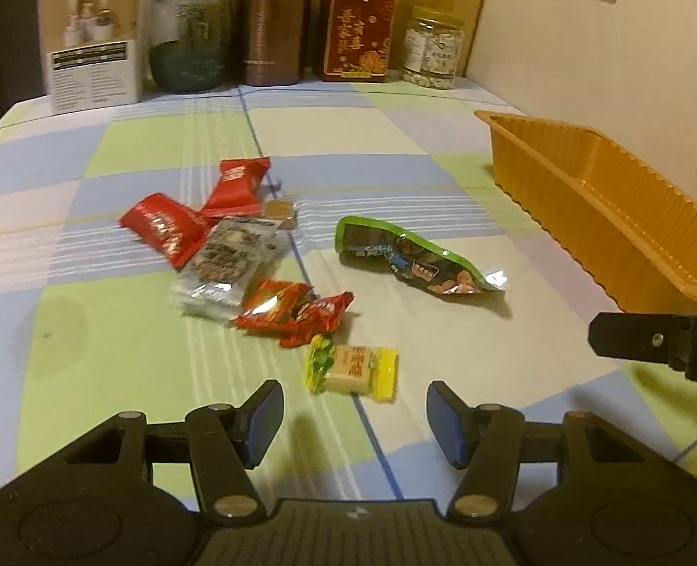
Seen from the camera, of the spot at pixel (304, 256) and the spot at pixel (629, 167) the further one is the spot at pixel (629, 167).
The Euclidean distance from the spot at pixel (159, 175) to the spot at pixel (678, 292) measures 41.2 centimeters.
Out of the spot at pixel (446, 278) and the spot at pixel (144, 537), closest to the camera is the spot at pixel (144, 537).
